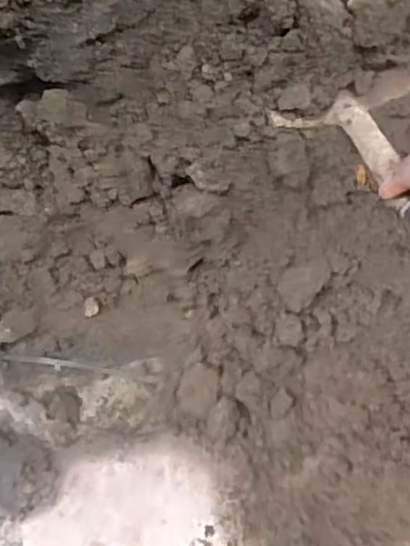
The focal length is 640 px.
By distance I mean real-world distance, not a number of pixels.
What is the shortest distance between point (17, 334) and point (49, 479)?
23.6 cm

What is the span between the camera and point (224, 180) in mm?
958

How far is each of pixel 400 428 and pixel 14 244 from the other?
688 millimetres

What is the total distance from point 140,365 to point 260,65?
22.06 inches

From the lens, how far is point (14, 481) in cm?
106.3

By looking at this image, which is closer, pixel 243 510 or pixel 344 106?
pixel 344 106

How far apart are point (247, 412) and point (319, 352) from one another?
154 mm

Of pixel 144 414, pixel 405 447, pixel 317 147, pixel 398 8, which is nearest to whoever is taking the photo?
pixel 398 8

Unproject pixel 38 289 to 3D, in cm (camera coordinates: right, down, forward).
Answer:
(-28.3, 2.4, 111.0)

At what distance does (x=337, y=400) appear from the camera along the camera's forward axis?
1.080 meters

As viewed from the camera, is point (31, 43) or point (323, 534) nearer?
point (31, 43)

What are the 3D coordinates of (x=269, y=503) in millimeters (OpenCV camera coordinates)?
(96, 337, 1018)

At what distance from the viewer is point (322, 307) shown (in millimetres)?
1047

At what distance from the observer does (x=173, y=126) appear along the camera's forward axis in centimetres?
93.3

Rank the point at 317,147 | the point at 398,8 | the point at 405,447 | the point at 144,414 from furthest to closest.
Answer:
the point at 144,414 > the point at 405,447 > the point at 317,147 > the point at 398,8

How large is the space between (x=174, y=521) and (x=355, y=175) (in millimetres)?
578

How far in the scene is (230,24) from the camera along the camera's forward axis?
846 millimetres

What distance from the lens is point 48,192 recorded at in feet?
3.526

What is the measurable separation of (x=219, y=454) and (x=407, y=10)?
716 millimetres

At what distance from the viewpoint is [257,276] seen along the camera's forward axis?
3.464ft

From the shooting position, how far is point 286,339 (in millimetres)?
1070

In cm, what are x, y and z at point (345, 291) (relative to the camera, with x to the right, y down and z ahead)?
(22.2, 2.7, 103.4)

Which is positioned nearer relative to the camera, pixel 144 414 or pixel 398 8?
pixel 398 8
